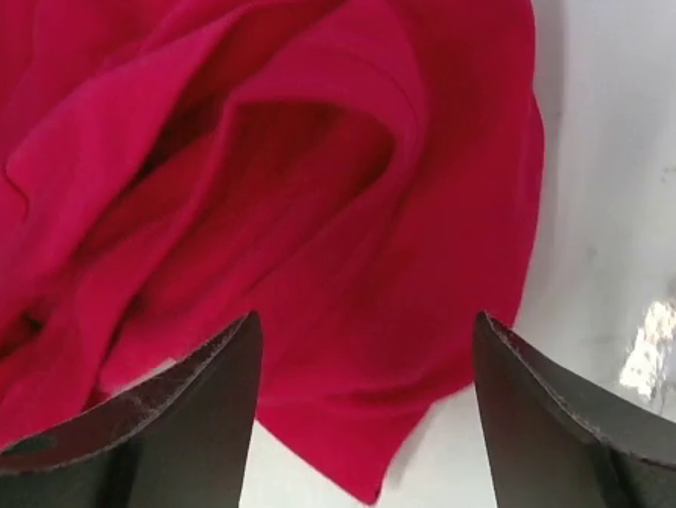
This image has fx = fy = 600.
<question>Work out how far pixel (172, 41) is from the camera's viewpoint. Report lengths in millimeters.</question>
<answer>about 168 millimeters</answer>
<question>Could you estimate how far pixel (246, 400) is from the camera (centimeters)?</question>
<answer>about 13.3 centimeters</answer>
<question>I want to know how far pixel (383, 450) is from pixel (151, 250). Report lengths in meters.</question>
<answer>about 0.096 meters</answer>
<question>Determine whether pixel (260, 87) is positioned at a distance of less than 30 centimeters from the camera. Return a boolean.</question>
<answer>true</answer>
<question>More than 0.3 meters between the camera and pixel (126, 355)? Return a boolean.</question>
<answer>false</answer>
